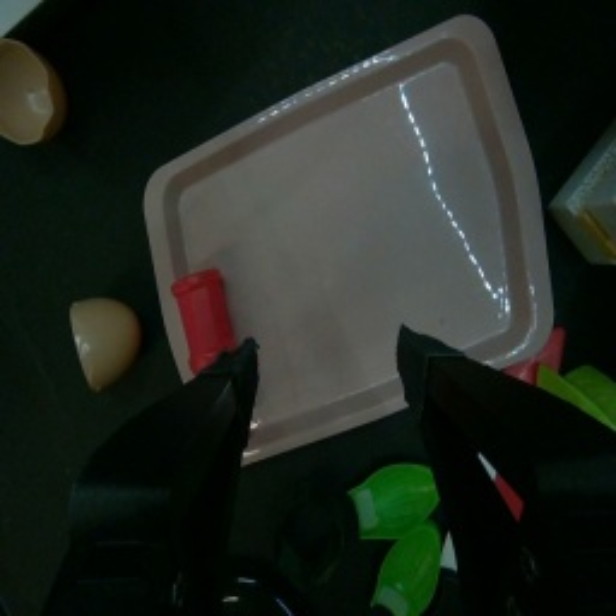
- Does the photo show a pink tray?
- yes
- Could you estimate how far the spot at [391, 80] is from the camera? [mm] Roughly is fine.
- 218 mm
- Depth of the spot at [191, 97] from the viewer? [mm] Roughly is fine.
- 234 mm
